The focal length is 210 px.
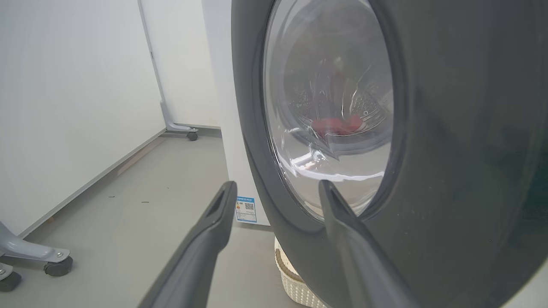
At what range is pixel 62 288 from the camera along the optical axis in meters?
0.38

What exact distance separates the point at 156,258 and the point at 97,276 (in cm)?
11.4

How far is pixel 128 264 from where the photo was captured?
1.467 feet

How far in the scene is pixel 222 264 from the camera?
50.0 cm

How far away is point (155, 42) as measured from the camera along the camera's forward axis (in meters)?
0.94

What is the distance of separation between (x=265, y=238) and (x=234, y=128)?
0.998ft

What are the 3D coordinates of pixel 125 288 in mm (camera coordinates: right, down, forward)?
(-305, 256, 408)

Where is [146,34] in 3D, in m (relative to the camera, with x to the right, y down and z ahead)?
(-0.585, -0.586, 0.921)

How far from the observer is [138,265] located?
45.1 cm

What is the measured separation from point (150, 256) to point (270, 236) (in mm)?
295

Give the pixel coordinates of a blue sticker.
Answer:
[245,209]

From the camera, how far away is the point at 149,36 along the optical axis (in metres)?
0.93

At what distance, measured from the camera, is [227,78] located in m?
0.41

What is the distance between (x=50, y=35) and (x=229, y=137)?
0.67 meters

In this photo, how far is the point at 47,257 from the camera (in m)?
0.41
